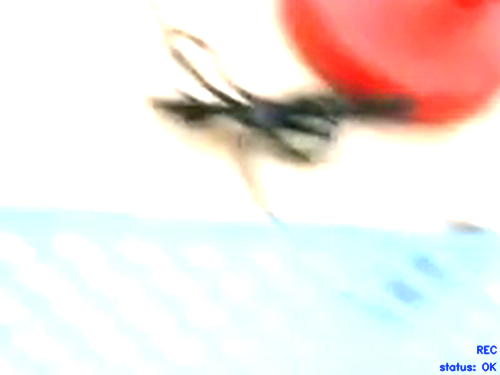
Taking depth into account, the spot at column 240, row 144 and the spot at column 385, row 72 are 8.3 cm apart.
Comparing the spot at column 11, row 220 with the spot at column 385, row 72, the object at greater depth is the spot at column 385, row 72.
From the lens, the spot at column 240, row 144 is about 39.2 cm away.
